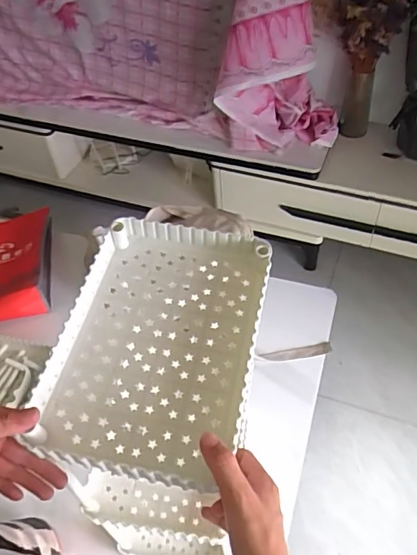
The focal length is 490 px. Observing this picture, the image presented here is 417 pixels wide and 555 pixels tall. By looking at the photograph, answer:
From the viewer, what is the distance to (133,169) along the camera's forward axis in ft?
6.44

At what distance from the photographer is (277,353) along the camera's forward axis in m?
1.06

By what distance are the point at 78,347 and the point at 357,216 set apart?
120.1 centimetres

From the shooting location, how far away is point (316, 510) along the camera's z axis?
1257 mm

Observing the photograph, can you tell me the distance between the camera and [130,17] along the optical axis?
1.50 m

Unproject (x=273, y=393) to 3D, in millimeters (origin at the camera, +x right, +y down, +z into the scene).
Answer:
(138, 245, 1029)

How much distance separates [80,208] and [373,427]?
147.9 cm

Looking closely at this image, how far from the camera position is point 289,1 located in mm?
1190

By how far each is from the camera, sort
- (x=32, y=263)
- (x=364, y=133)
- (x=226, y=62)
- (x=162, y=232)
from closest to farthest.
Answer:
1. (x=162, y=232)
2. (x=32, y=263)
3. (x=226, y=62)
4. (x=364, y=133)

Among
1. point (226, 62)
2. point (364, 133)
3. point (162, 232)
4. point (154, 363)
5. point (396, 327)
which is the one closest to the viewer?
point (154, 363)

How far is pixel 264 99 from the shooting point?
4.778ft

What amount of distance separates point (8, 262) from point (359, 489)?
109.0 cm

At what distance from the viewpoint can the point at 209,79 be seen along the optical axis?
150.8cm

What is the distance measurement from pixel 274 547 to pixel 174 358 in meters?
0.21

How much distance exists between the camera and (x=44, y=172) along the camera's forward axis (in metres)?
1.94

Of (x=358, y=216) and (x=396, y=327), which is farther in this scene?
(x=396, y=327)

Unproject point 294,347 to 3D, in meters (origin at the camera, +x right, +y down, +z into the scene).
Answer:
(0.187, 0.153, 1.066)

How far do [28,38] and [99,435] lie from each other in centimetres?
166.5

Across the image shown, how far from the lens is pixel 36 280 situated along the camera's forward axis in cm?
111.4

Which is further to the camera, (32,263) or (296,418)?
(32,263)

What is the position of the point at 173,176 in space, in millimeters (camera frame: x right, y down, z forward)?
(-137, -397, 1925)

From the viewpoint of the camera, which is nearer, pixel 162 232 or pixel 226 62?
pixel 162 232

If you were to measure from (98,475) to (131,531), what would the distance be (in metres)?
0.24
